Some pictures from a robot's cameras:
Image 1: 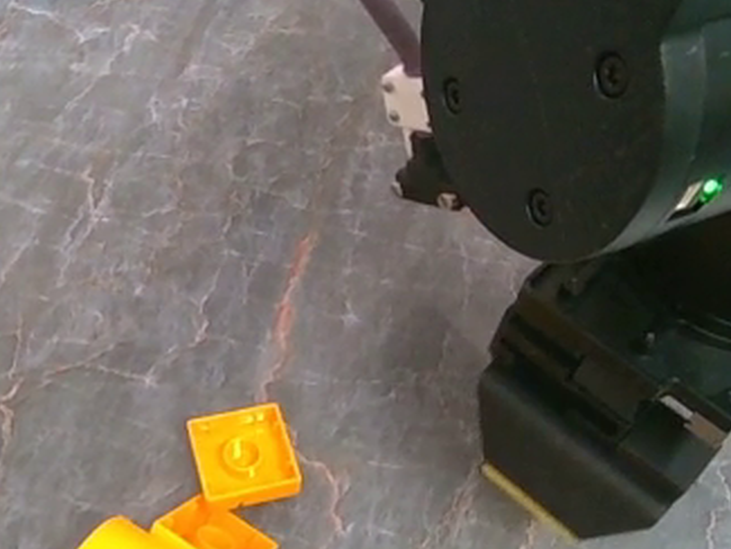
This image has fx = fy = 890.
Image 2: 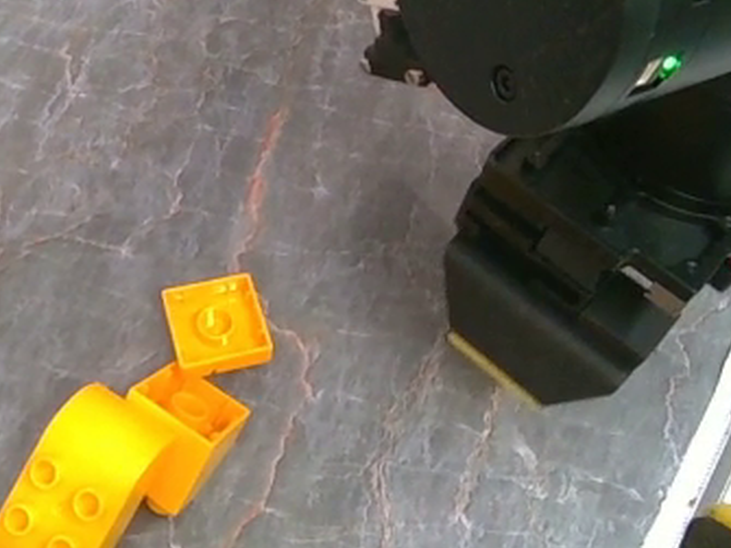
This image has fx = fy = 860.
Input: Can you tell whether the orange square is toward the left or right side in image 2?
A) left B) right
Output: A
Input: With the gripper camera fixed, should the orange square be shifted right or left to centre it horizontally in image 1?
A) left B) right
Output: B
